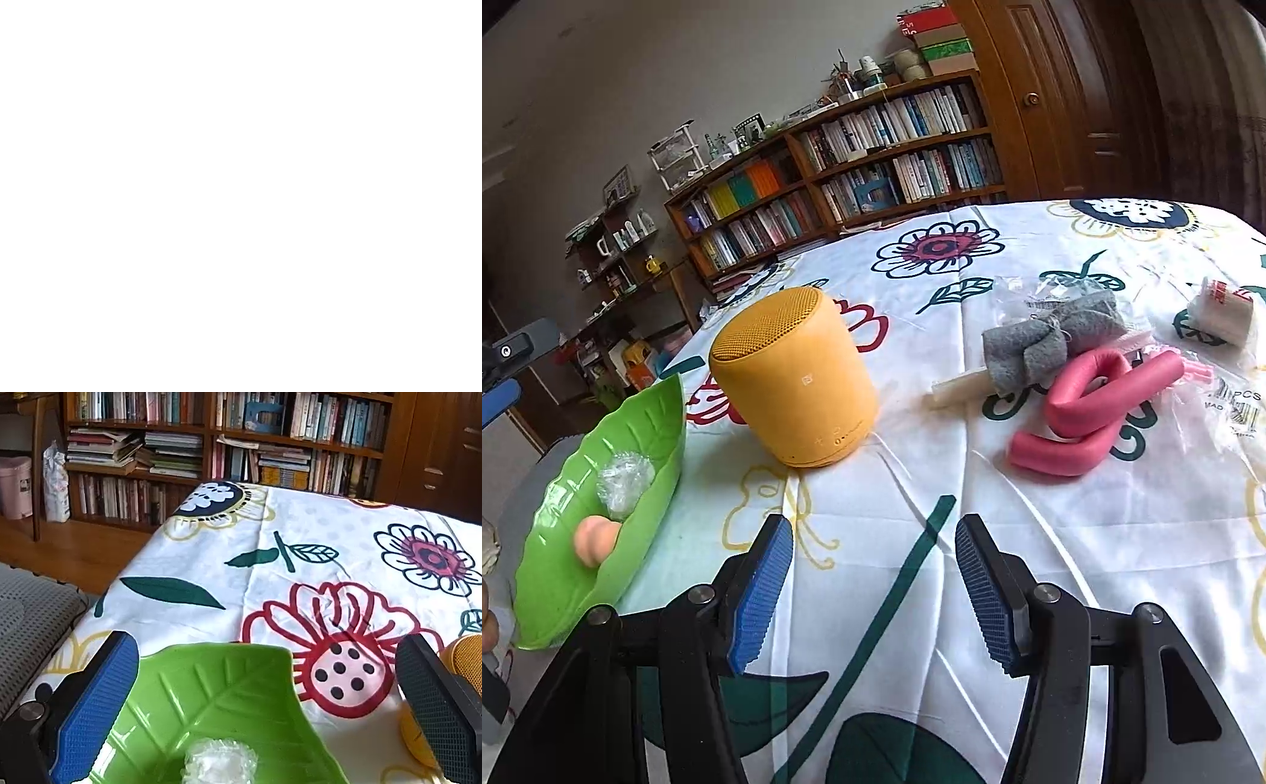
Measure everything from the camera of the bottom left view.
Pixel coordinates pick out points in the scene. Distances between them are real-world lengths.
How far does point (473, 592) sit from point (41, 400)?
1.849 m

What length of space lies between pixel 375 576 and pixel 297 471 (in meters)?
1.307

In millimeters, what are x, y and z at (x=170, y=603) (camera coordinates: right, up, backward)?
(-66, -16, -335)

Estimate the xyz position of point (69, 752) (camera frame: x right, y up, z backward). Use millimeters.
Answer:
(-40, -40, -73)

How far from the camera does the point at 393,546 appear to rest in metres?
0.441

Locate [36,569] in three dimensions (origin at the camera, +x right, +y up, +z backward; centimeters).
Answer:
(-96.1, 5.5, -152.4)

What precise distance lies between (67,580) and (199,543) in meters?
1.298

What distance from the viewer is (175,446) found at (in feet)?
5.223

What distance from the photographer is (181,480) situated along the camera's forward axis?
1.655m

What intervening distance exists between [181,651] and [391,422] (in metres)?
1.496

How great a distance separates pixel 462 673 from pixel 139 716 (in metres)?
0.201

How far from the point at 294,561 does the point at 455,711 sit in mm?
334

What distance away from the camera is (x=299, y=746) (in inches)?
8.40

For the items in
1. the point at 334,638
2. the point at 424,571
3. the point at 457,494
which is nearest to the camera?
the point at 334,638

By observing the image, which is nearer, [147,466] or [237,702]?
[237,702]

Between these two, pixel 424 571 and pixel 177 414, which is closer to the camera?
pixel 424 571

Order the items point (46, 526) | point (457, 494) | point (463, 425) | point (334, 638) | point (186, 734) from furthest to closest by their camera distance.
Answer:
point (46, 526) > point (457, 494) > point (463, 425) > point (334, 638) > point (186, 734)

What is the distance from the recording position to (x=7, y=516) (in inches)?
73.06

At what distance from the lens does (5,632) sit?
2.238 feet

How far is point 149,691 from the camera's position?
0.767 ft

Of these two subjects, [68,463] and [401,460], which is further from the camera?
[68,463]

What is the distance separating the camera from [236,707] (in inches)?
9.59

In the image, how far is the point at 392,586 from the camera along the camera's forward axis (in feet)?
1.218
